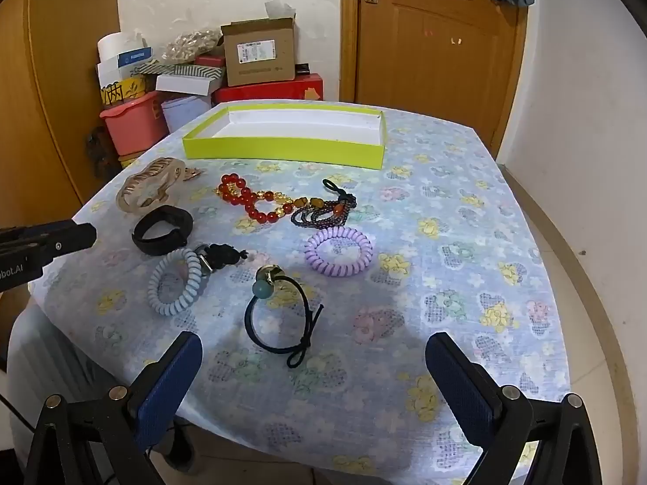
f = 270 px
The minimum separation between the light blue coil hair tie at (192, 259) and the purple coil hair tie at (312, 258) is 8.0 cm.
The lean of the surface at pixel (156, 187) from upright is 7 degrees.
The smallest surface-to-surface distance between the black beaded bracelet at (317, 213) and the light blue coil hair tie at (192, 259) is 9.1 cm.
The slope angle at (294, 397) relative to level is 0 degrees.
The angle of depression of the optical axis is 45 degrees.
